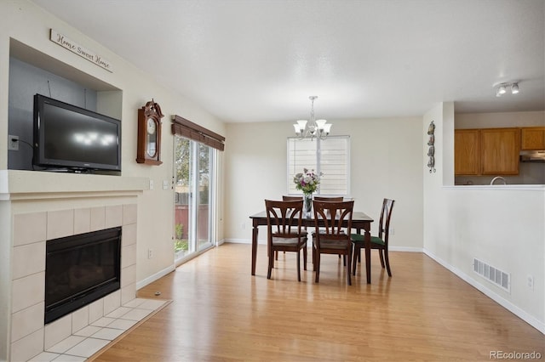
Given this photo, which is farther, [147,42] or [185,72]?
[185,72]

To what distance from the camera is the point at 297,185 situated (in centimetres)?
413

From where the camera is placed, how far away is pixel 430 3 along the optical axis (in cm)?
205

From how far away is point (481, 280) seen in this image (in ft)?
11.0

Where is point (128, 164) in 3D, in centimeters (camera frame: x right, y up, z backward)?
(-154, 18, -315)

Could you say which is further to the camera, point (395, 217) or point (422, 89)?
point (395, 217)

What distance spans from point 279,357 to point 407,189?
4.29 m

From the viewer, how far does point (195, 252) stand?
489cm

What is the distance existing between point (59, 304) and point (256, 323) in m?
1.52

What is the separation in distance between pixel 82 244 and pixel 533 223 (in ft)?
12.6

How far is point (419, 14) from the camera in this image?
2172 mm

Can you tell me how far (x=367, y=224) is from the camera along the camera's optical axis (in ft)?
11.8

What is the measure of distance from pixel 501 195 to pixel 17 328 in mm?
4184

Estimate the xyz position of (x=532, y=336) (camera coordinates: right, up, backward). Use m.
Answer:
(2.05, -1.23, -2.33)

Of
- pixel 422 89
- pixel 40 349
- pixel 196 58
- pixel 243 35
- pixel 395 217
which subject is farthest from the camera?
pixel 395 217

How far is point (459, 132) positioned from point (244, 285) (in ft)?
13.9

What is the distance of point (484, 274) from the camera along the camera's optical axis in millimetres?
3305

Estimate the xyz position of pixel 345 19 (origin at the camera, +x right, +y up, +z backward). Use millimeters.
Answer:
(554, 1234, -2254)

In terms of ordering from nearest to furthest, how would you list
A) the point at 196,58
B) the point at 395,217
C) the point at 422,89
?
the point at 196,58 < the point at 422,89 < the point at 395,217

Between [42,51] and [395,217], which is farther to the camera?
[395,217]

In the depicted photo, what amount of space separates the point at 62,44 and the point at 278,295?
300 cm

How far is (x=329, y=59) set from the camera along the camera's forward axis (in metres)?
2.99

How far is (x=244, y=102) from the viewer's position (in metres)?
4.57
